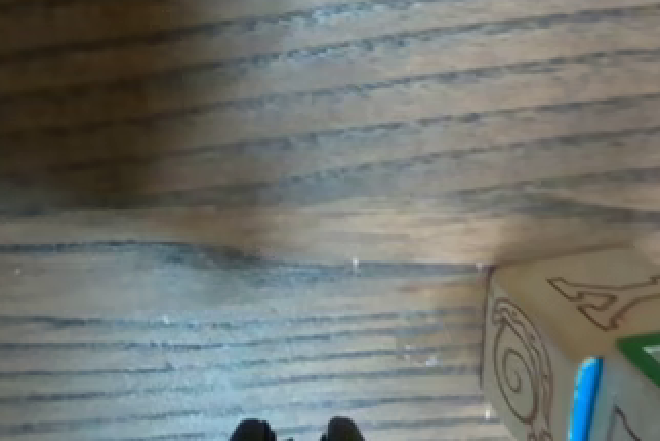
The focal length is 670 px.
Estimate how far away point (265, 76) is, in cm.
10.3
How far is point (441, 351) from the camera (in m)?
0.129
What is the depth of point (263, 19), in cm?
10.0
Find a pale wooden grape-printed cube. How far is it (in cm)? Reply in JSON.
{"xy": [581, 300], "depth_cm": 11.0}
